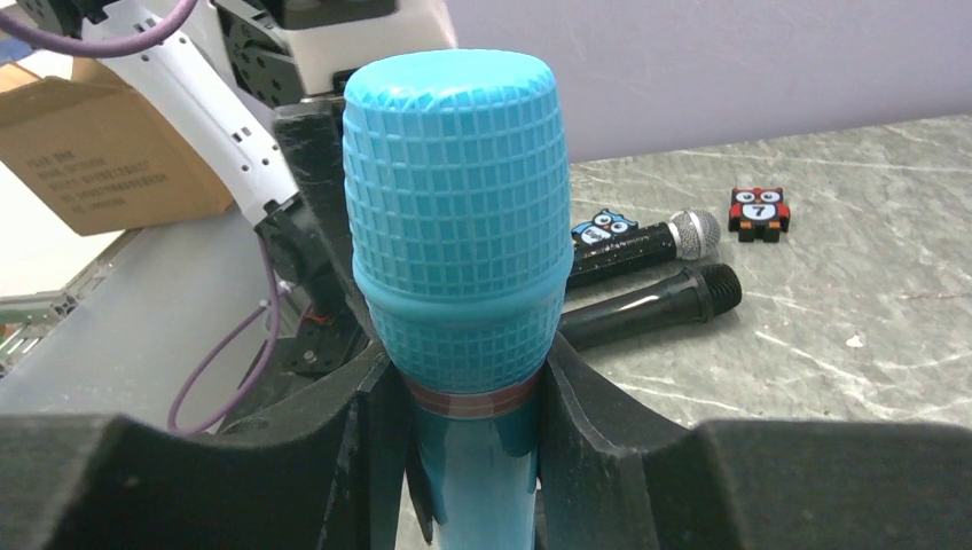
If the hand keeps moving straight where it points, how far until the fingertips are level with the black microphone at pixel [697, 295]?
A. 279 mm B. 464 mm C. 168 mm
C

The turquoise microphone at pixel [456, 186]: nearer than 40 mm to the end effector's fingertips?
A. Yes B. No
B

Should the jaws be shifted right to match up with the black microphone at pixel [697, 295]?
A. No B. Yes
B

